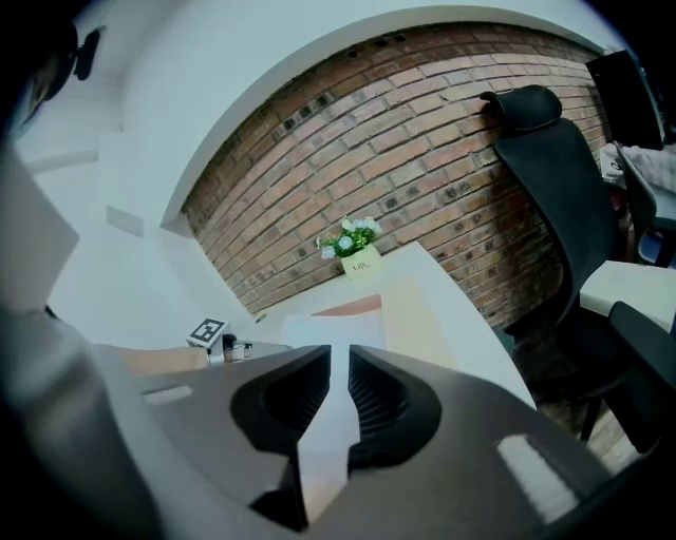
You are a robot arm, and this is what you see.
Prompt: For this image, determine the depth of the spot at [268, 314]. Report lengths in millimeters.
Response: 658 mm

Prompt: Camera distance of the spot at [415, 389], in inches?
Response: 2.0 in

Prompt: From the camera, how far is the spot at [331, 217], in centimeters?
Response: 52.6 cm

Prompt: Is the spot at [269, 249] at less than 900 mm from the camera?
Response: yes

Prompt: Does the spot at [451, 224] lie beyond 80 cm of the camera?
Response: no

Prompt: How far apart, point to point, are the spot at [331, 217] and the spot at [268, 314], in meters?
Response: 0.492 m

